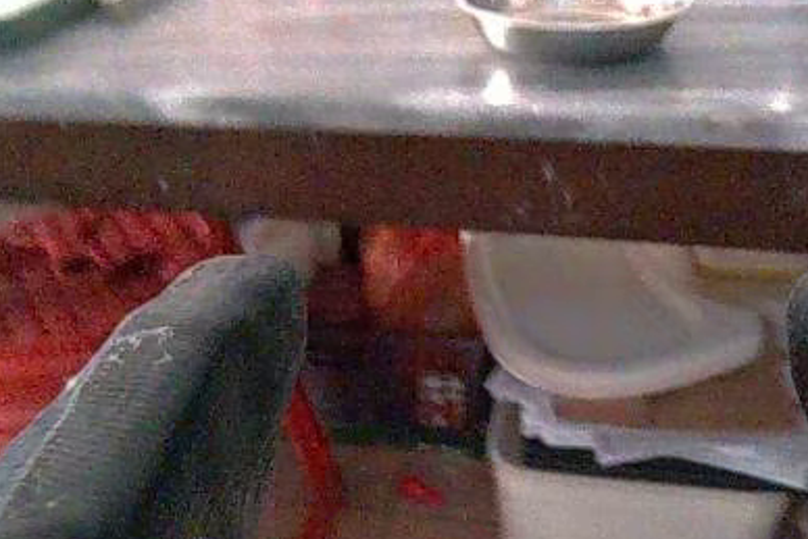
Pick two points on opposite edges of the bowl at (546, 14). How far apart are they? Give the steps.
Physical span ≈ 11.9 cm
Edge pixels: (467, 14), (684, 14)
Span in the image = 684 − 467 = 217 px
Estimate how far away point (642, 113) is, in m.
0.418
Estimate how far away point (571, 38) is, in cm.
45.2
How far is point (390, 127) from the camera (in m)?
0.437
